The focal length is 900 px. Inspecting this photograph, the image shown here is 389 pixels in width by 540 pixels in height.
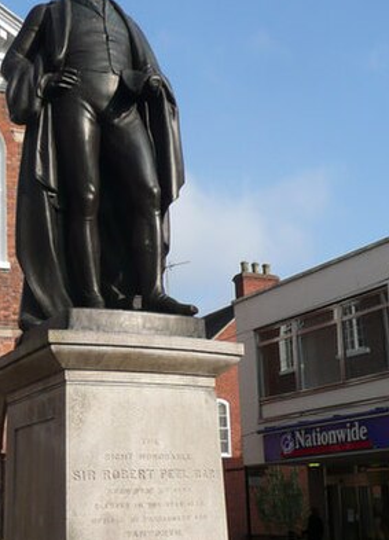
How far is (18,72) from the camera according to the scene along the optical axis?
18.5 feet

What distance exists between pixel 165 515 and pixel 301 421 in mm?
18988

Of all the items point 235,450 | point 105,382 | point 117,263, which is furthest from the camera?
point 235,450

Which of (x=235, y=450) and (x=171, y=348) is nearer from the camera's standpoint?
(x=171, y=348)

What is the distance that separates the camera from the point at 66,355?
469cm

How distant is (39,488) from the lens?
16.1 feet

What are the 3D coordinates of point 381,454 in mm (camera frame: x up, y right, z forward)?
(-4373, 4433, 21476)

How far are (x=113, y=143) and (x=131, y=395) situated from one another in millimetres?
1673

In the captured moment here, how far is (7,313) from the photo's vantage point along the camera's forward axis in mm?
18486

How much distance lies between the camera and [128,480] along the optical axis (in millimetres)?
4692

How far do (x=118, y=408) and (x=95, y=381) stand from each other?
195 mm

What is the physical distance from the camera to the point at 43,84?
5578 millimetres

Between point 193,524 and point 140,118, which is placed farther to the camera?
point 140,118

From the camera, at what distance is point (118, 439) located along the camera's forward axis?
474cm

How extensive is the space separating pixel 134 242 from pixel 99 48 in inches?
49.1

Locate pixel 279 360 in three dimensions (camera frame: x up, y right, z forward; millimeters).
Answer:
(-2491, 2333, 24822)

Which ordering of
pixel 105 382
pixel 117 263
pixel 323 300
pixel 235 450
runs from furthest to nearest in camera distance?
pixel 235 450, pixel 323 300, pixel 117 263, pixel 105 382

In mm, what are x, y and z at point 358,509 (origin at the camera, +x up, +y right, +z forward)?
(-6335, 4335, 23844)

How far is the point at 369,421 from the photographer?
68.2ft

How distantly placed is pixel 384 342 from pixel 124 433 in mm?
17072

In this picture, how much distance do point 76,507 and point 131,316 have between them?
1.12 metres

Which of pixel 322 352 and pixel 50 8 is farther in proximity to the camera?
pixel 322 352

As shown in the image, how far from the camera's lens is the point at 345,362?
880 inches
